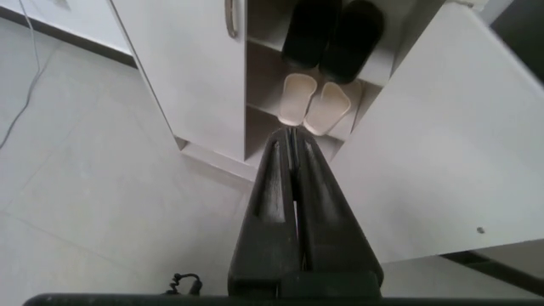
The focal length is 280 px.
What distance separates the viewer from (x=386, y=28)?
50.7cm

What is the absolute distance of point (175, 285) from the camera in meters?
0.787

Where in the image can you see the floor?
[103, 170]

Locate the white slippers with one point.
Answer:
(299, 97)

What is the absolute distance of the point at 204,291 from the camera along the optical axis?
791 mm

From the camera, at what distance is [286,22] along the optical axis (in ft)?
1.800
